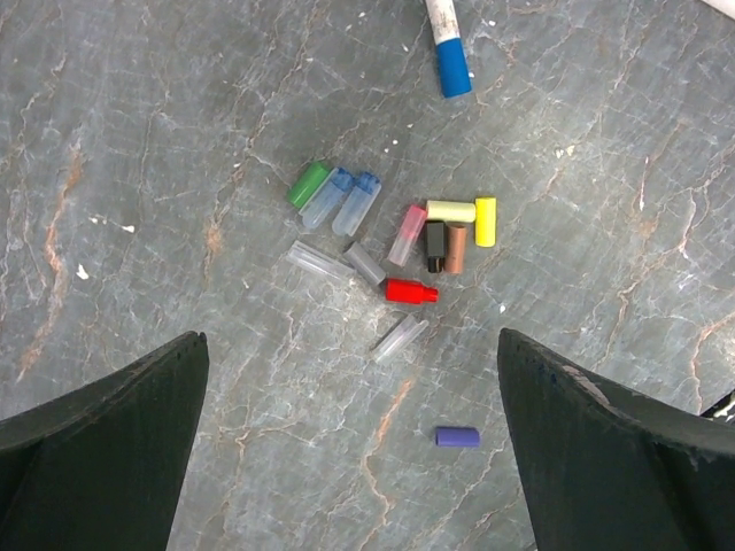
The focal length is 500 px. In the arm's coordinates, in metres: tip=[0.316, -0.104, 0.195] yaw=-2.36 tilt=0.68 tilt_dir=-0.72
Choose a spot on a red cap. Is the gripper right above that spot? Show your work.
Red cap: at (404, 292)
Going straight down, the gripper lands at: (368, 247)
Gap right in the image ≈ 0.024 m
Gap up in the image ≈ -0.028 m
Image right, in the arm's axes = (cos(yaw), sin(yaw)) = (cos(-2.36), sin(-2.36)) = (-0.710, -0.704)
Image up, in the arm's axes = (-sin(yaw), cos(yaw)) = (0.704, -0.710)
Move = gap right · image right + gap up · image up = 0.024 · (-0.710, -0.704) + (-0.028) · (0.704, -0.710) = (-0.037, 0.003) m
New position = tip + move = (0.316, -0.104) + (-0.037, 0.003) = (0.279, -0.101) m
Distance to move = √((-0.037)² + 0.003²) = 0.037 m
Lined up (within 0.02 m)? 0.037 ≥ 0.02, so no
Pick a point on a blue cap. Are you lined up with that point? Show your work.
Blue cap: at (455, 77)
Going straight down, the gripper lands at: (368, 247)
Gap right in the image ≈ 0.052 m
Gap up in the image ≈ 0.103 m
Image right, in the arm's axes = (cos(yaw), sin(yaw)) = (cos(-2.36), sin(-2.36)) = (-0.710, -0.704)
Image up, in the arm's axes = (-sin(yaw), cos(yaw)) = (0.704, -0.710)
Move = gap right · image right + gap up · image up = 0.052 · (-0.710, -0.704) + 0.103 · (0.704, -0.710) = (0.036, -0.110) m
New position = tip + move = (0.316, -0.104) + (0.036, -0.110) = (0.352, -0.214) m
Distance to move = √(0.036² + (-0.110)²) = 0.116 m
Lined up (within 0.02 m)? 0.116 ≥ 0.02, so no
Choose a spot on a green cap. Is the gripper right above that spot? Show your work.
Green cap: at (307, 186)
Going straight down, the gripper lands at: (368, 247)
Gap right in the image ≈ -0.038 m
Gap up in the image ≈ 0.040 m
Image right, in the arm's axes = (cos(yaw), sin(yaw)) = (cos(-2.36), sin(-2.36)) = (-0.710, -0.704)
Image up, in the arm's axes = (-sin(yaw), cos(yaw)) = (0.704, -0.710)
Move = gap right · image right + gap up · image up = -0.038 · (-0.710, -0.704) + 0.040 · (0.704, -0.710) = (0.055, -0.002) m
New position = tip + move = (0.316, -0.104) + (0.055, -0.002) = (0.371, -0.106) m
Distance to move = √(0.055² + (-0.002)²) = 0.055 m
Lined up (within 0.02 m)? 0.055 ≥ 0.02, so no
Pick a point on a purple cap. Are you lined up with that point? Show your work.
Purple cap: at (451, 436)
Going straight down, the gripper lands at: (368, 247)
Gap right in the image ≈ 0.059 m
Gap up in the image ≈ -0.136 m
Image right, in the arm's axes = (cos(yaw), sin(yaw)) = (cos(-2.36), sin(-2.36)) = (-0.710, -0.704)
Image up, in the arm's axes = (-sin(yaw), cos(yaw)) = (0.704, -0.710)
Move = gap right · image right + gap up · image up = 0.059 · (-0.710, -0.704) + (-0.136) · (0.704, -0.710) = (-0.138, 0.055) m
New position = tip + move = (0.316, -0.104) + (-0.138, 0.055) = (0.178, -0.049) m
Distance to move = √((-0.138)² + 0.055²) = 0.149 m
Lined up (within 0.02 m)? 0.149 ≥ 0.02, so no
